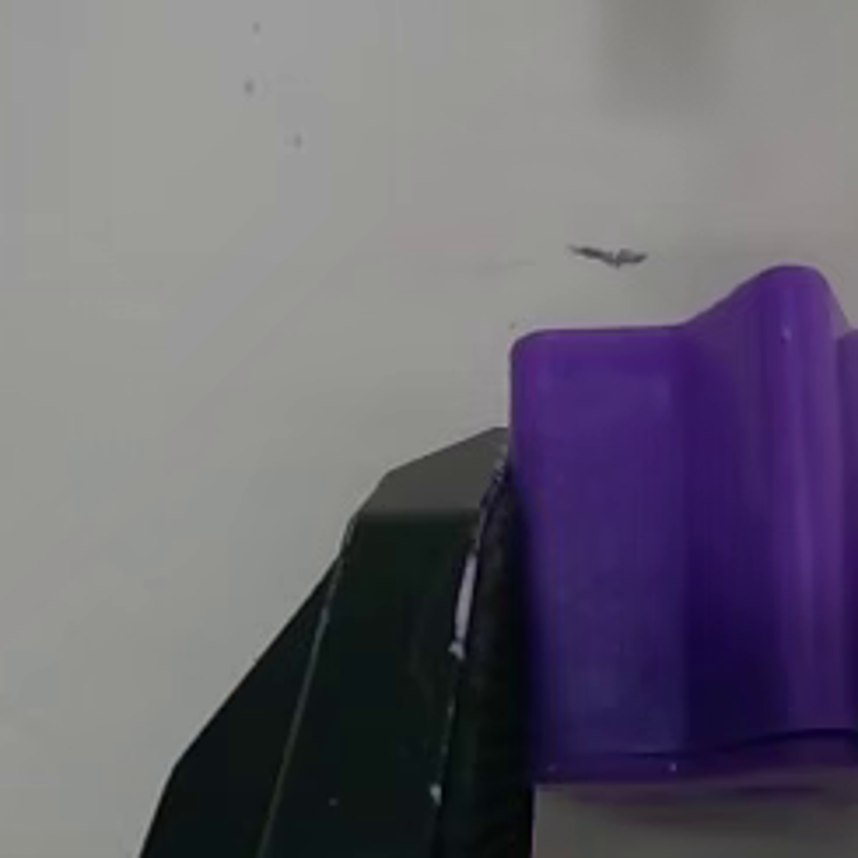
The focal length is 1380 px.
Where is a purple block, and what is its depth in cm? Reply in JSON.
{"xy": [772, 590], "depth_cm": 7.6}
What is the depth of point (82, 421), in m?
0.107
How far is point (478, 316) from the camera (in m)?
0.113
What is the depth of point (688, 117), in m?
0.120
